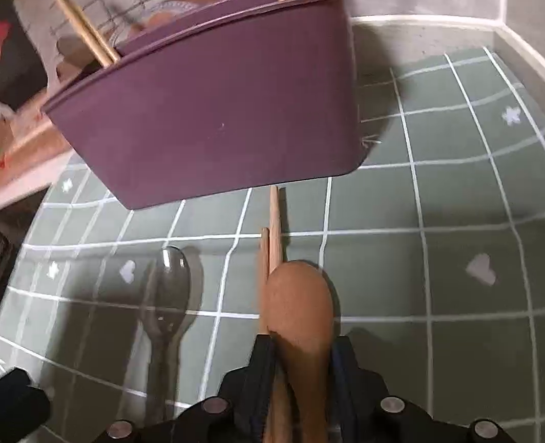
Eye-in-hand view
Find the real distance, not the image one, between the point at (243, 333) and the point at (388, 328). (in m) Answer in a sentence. They're about 0.066 m apart.
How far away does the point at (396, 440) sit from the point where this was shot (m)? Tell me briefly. Maybe 0.058 m.
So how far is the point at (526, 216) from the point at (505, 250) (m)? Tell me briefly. Best guess: 0.023 m.
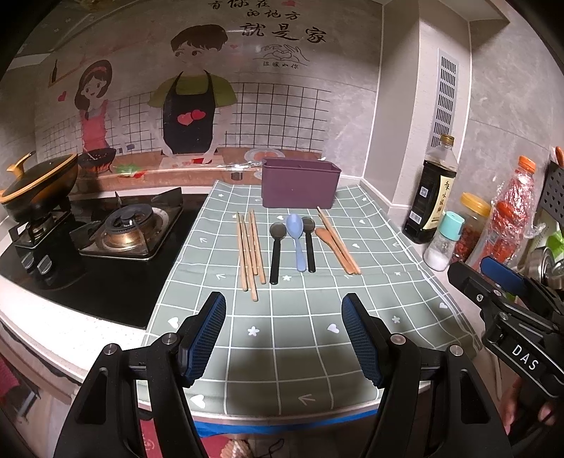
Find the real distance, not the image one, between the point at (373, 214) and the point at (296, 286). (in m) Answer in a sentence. They're about 0.326 m apart.
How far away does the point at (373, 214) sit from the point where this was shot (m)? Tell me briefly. Maybe 0.523 m.
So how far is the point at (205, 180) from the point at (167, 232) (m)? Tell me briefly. Best guess: 0.275 m.
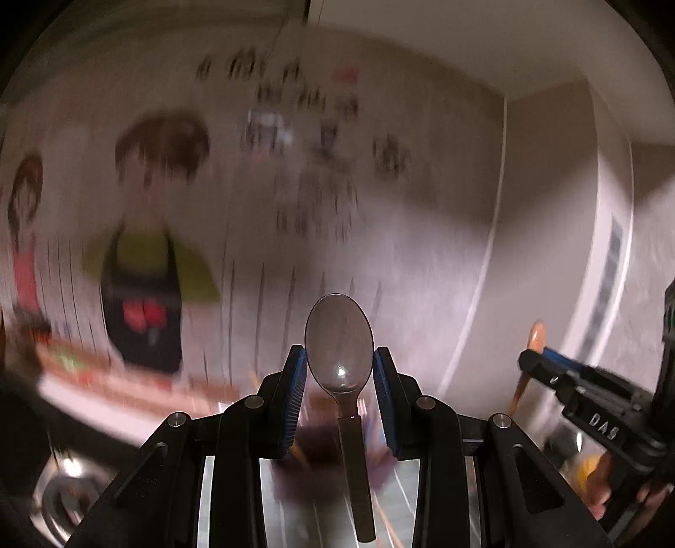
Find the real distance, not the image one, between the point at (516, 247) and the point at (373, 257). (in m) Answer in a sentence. They're about 0.226 m apart.
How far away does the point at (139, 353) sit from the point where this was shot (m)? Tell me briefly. Maybe 0.326 m.
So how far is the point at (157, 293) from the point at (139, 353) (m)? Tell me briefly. Best guess: 0.123 m.
